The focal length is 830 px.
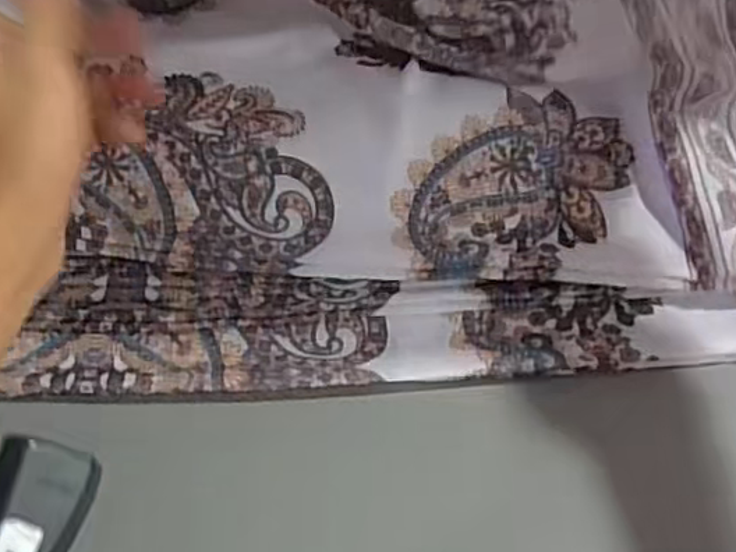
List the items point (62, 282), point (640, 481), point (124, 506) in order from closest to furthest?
point (124, 506)
point (640, 481)
point (62, 282)

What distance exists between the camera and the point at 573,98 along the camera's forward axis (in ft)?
1.75

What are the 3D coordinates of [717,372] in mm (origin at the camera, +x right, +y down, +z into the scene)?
(191, 52, 475)

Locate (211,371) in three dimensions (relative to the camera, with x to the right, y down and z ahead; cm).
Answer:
(-8.8, 5.2, 45.8)

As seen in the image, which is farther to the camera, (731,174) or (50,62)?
(731,174)

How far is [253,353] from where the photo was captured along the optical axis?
1.565 feet

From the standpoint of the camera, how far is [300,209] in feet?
1.64

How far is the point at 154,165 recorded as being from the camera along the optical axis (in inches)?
19.64

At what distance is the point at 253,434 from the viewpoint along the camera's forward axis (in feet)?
1.40

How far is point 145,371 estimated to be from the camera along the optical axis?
0.46 meters

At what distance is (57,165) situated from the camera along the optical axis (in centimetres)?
29.5

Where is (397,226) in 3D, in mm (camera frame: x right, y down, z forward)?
(17, -30, 495)

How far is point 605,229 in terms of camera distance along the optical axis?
50.8 centimetres

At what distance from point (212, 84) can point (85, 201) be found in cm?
12.1

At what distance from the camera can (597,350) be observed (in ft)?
1.55

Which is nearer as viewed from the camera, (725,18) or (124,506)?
(124,506)

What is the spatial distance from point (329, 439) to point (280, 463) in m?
0.03

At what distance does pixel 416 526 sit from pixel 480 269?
0.483 ft

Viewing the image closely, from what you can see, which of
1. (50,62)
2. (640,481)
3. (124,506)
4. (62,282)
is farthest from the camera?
(62,282)

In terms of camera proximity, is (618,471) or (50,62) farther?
(618,471)

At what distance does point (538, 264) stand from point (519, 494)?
0.13 meters

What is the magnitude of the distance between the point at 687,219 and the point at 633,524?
0.589 feet

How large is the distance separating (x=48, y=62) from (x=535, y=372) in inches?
11.90
